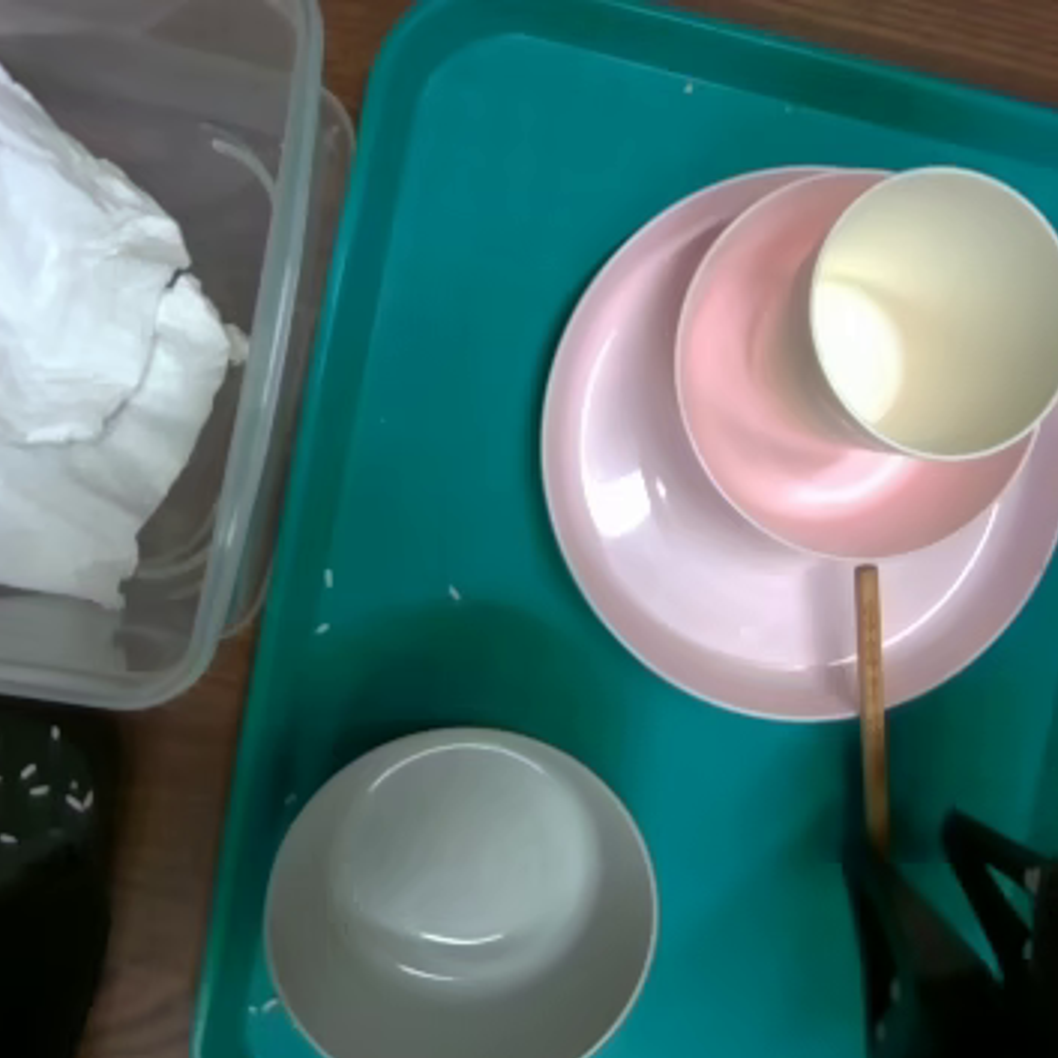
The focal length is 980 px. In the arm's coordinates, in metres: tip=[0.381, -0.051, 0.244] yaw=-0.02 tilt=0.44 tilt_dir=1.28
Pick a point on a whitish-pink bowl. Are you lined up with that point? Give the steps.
Whitish-pink bowl: pixel (768, 421)
Spot straight below the gripper: (484, 615)
Gap right in the picture ≈ 0.096 m
Gap up in the picture ≈ 0.068 m
Picture right, in the arm's axes = (cos(yaw), sin(yaw)) = (cos(-0.02), sin(-0.02)) = (1.000, -0.020)
Picture up, in the arm's axes = (-sin(yaw), cos(yaw)) = (0.020, 1.000)
Move = gap right × picture right + gap up × picture up = 0.096 × (1.000, -0.020) + 0.068 × (0.020, 1.000) = (0.097, 0.066) m
Goal = tip + move = (0.381, -0.051) + (0.097, 0.066) = (0.478, 0.015) m
Length of the move = √(0.097² + 0.066²) = 0.117 m
Lined up (within 0.02 m)? 0.117 ≥ 0.02, so no
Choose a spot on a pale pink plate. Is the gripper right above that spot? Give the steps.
Pale pink plate: pixel (666, 570)
Spot straight below the gripper: (484, 615)
Gap right in the picture ≈ 0.064 m
Gap up in the picture ≈ 0.016 m
Picture right, in the arm's axes = (cos(yaw), sin(yaw)) = (cos(-0.02), sin(-0.02)) = (1.000, -0.020)
Picture up, in the arm's axes = (-sin(yaw), cos(yaw)) = (0.020, 1.000)
Move = gap right × picture right + gap up × picture up = 0.064 × (1.000, -0.020) + 0.016 × (0.020, 1.000) = (0.064, 0.015) m
Goal = tip + move = (0.381, -0.051) + (0.064, 0.015) = (0.445, -0.036) m
Length of the move = √(0.064² + 0.015²) = 0.066 m
Lined up (within 0.02 m)? 0.066 ≥ 0.02, so no
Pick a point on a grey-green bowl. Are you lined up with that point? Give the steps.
Grey-green bowl: pixel (460, 909)
Spot straight below the gripper: (484, 615)
Gap right in the picture ≈ -0.008 m
Gap up in the picture ≈ -0.104 m
Picture right, in the arm's axes = (cos(yaw), sin(yaw)) = (cos(-0.02), sin(-0.02)) = (1.000, -0.020)
Picture up, in the arm's axes = (-sin(yaw), cos(yaw)) = (0.020, 1.000)
Move = gap right × picture right + gap up × picture up = -0.008 × (1.000, -0.020) + (-0.104) × (0.020, 1.000) = (-0.010, -0.104) m
Goal = tip + move = (0.381, -0.051) + (-0.010, -0.104) = (0.371, -0.155) m
Length of the move = √((-0.010)² + (-0.104)²) = 0.104 m
Lined up (within 0.02 m)? 0.104 ≥ 0.02, so no
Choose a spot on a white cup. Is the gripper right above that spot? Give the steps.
White cup: pixel (948, 271)
Spot straight below the gripper: (484, 615)
Gap right in the picture ≈ 0.136 m
Gap up in the picture ≈ 0.110 m
Picture right, in the arm's axes = (cos(yaw), sin(yaw)) = (cos(-0.02), sin(-0.02)) = (1.000, -0.020)
Picture up, in the arm's axes = (-sin(yaw), cos(yaw)) = (0.020, 1.000)
Move = gap right × picture right + gap up × picture up = 0.136 × (1.000, -0.020) + 0.110 × (0.020, 1.000) = (0.138, 0.107) m
Goal = tip + move = (0.381, -0.051) + (0.138, 0.107) = (0.519, 0.056) m
Length of the move = √(0.138² + 0.107²) = 0.175 m
Lined up (within 0.02 m)? 0.175 ≥ 0.02, so no
